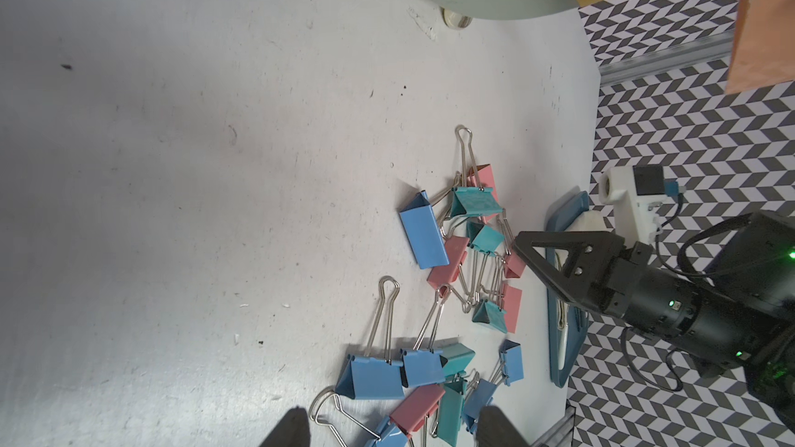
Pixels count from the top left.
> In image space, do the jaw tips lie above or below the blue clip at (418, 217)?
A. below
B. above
A
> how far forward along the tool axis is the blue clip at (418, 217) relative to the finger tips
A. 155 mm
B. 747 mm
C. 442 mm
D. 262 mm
A
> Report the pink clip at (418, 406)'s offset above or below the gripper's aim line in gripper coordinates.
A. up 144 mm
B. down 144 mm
B
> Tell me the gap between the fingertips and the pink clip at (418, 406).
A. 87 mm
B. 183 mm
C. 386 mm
B
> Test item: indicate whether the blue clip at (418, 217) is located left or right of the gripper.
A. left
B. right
B
